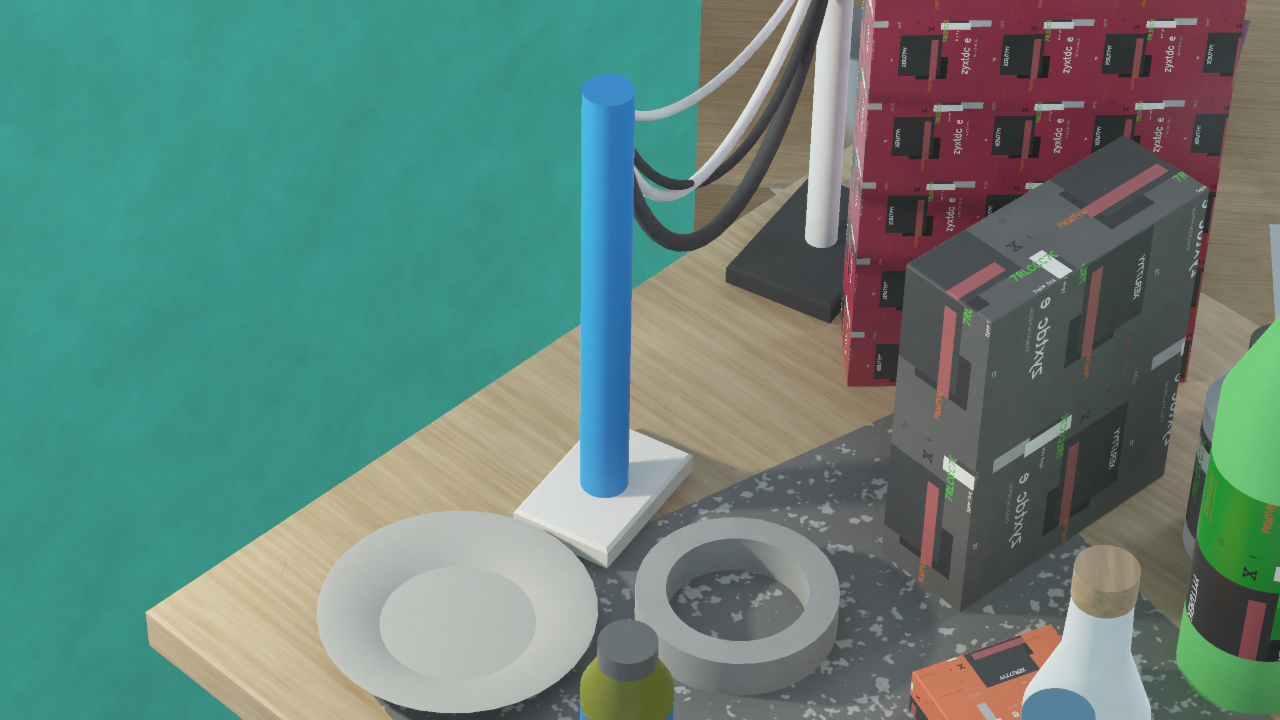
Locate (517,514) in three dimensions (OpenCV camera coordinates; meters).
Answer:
(-0.067, 0.084, 1.904)

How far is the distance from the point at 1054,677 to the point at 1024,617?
0.260 meters

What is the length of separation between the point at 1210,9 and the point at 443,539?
1.629 ft

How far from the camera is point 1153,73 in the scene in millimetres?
1862

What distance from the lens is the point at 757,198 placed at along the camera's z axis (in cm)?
308.0

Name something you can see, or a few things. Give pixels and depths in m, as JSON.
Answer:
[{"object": "box", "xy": [1040, 369], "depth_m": 1.793}]

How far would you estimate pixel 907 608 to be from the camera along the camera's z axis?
1874 millimetres

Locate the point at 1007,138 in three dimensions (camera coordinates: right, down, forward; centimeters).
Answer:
(19.8, -12.0, 188.8)

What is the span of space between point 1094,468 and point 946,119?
205mm

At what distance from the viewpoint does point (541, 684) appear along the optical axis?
5.938ft

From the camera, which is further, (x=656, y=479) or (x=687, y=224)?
(x=687, y=224)

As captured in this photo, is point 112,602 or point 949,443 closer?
point 949,443

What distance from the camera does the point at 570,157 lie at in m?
2.274

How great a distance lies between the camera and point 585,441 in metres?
1.890

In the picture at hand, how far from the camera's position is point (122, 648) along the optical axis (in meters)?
2.173

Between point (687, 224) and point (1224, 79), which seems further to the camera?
point (687, 224)

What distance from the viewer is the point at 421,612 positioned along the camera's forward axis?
1861 mm

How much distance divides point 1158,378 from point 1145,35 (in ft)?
0.612
